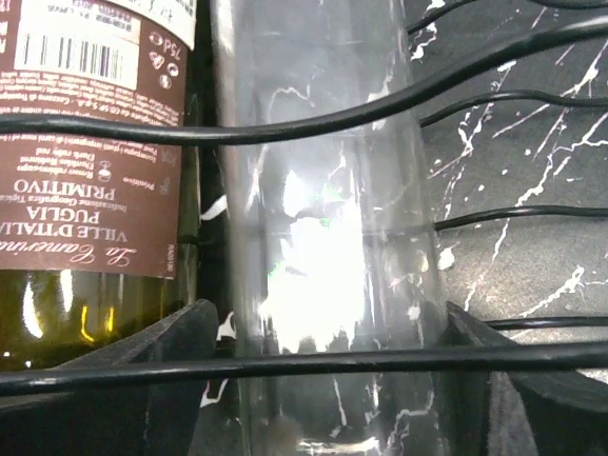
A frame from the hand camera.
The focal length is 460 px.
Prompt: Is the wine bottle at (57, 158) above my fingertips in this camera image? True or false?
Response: True

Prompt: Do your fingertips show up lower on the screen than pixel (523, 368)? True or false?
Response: False

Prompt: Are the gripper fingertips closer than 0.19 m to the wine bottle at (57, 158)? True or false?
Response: True

